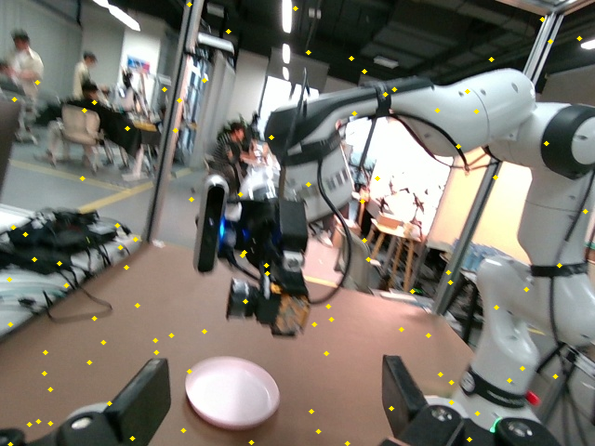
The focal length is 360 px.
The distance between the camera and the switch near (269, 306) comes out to seventeen inches.
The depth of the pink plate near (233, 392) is twenty-eight inches.
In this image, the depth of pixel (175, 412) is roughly twenty-five inches.
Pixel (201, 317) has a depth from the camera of thirty-nine inches.
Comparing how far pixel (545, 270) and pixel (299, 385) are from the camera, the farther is pixel (299, 385).
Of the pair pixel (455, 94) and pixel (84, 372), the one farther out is pixel (84, 372).
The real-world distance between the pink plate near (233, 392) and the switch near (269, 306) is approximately fifteen inches.
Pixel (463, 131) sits twenty-one inches from the camera.
